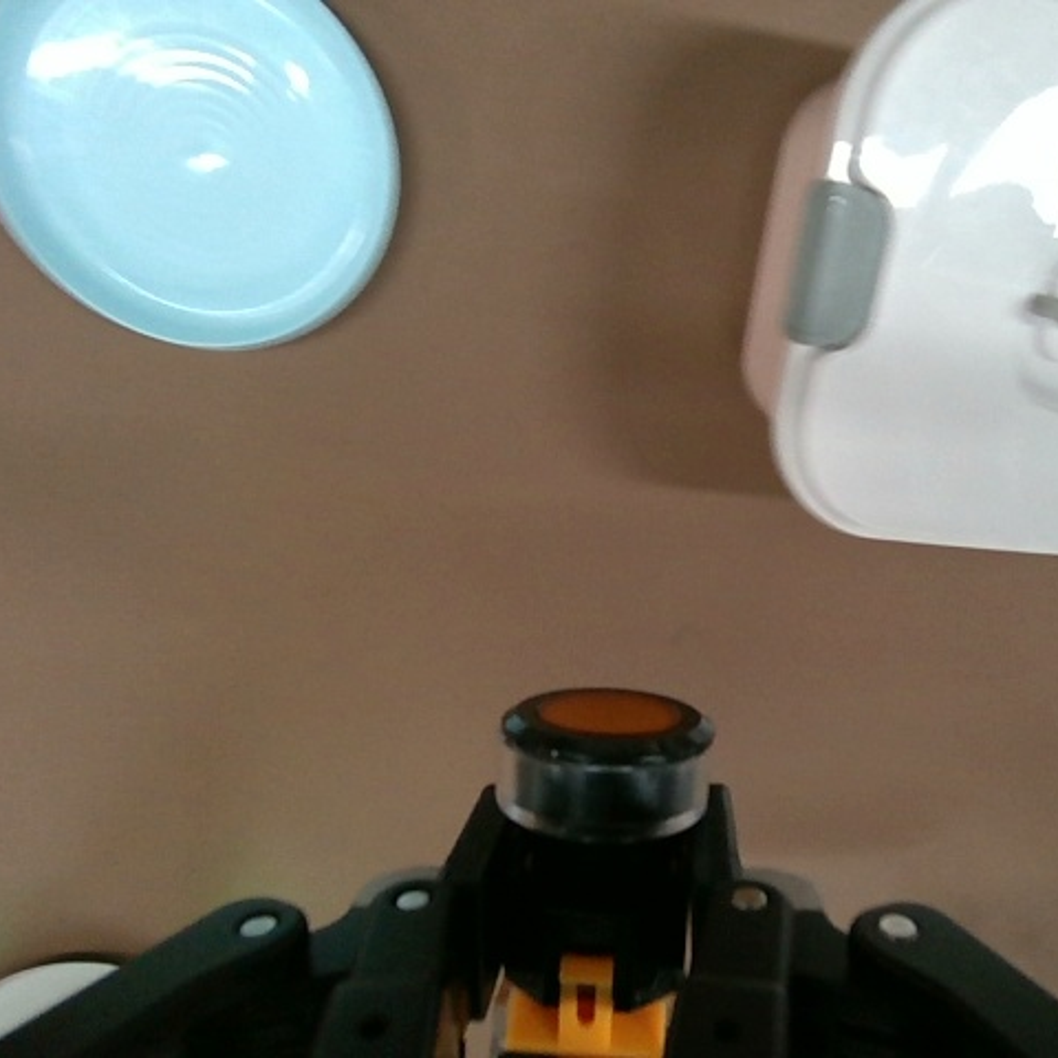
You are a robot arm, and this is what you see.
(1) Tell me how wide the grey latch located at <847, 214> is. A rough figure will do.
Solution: around 3 cm
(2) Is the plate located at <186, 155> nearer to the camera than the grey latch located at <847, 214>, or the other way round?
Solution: the grey latch
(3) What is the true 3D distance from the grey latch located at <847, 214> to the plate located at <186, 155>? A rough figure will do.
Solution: around 32 cm
